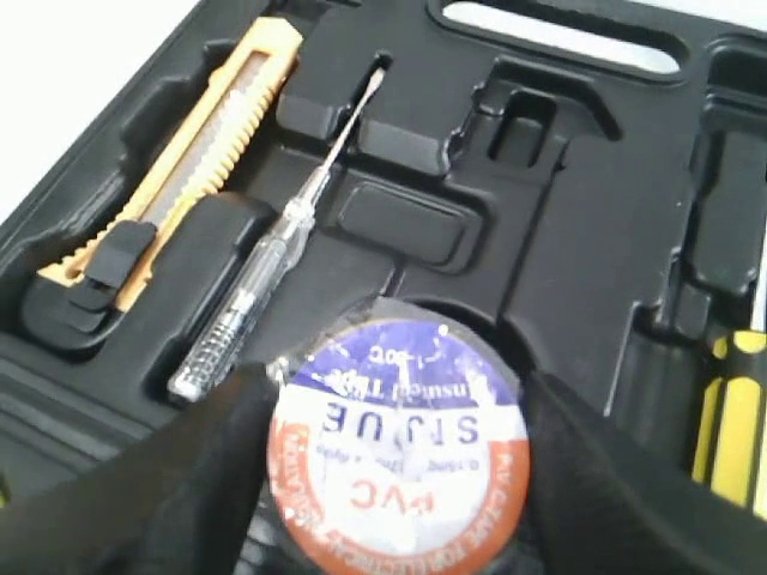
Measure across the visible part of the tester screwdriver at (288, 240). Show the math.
Actual size: about 1.3 cm
Edge pixels: (270, 228), (303, 250)
Apparent size = sqrt((303 - 270)^2 + (250 - 228)^2) = 40 px
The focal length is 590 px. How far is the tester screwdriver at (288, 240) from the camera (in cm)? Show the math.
Distance from the camera = focal length * actual size / apparent size = 590 * 1.3 / 40 = 19.2 cm
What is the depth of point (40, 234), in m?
0.191
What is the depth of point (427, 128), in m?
0.206
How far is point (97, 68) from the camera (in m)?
0.254
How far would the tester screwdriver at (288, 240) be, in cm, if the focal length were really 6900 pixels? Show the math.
Distance from the camera = focal length * actual size / apparent size = 6900 * 1.3 / 40 = 224.2 cm
